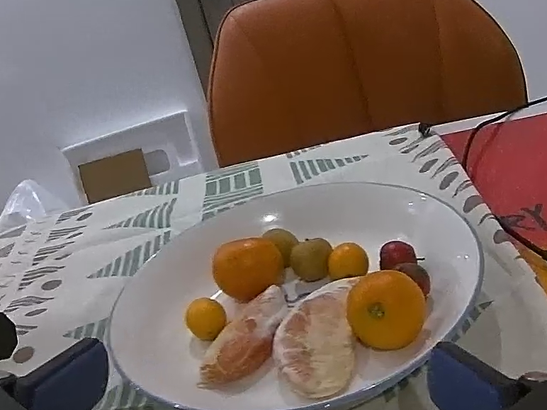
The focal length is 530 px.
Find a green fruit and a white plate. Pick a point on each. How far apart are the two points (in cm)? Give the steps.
Green fruit: at (311, 253), depth ≈ 31.9 cm
White plate: at (153, 350), depth ≈ 28.3 cm
Offset in the image plane ≈ 10.3 cm
Depth offset = 31.9 − 28.3 = 3.6 cm
Distance = √(offset in the image plane² + depth offset²) = √(10.3² + 3.6²) = 10.9 cm
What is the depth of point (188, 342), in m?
0.303
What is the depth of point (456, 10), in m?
0.723
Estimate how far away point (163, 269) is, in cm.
33.8
